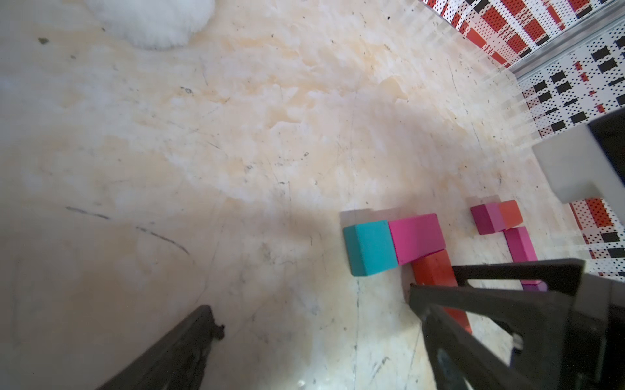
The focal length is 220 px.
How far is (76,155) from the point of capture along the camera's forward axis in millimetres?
92

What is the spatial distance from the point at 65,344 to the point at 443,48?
1.562ft

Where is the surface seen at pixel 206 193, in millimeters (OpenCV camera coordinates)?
(-56, 0, 113)

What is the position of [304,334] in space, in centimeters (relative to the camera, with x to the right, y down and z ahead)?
(-0.6, 7.2, 11.8)

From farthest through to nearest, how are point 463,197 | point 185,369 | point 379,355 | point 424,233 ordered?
point 463,197
point 424,233
point 379,355
point 185,369

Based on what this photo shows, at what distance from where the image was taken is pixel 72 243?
0.084 metres

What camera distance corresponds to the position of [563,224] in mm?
407

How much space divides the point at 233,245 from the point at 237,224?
1.1cm

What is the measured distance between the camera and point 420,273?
0.167m

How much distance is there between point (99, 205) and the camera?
91mm

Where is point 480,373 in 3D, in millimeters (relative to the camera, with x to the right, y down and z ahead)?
(47, 49, 63)

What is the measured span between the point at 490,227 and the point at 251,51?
27.4 centimetres

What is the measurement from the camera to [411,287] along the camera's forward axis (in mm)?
156

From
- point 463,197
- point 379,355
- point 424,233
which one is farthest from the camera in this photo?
point 463,197

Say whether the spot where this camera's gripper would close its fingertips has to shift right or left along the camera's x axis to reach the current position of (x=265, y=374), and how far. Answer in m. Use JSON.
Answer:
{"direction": "left", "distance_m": 0.024}

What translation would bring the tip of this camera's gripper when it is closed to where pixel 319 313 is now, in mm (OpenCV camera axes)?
(2, 14, 30)

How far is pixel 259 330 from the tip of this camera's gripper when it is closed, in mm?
33

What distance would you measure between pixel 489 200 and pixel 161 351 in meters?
0.341

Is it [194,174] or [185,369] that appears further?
[194,174]

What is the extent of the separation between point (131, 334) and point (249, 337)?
47 millimetres

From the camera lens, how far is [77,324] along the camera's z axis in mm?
79

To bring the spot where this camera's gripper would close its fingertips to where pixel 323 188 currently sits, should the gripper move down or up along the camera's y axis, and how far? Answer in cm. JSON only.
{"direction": "up", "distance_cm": 5.3}

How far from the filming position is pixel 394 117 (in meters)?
0.220

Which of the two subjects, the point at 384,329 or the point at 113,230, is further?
the point at 384,329

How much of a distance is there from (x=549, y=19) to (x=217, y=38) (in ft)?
2.422

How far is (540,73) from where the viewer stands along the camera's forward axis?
22.72 inches
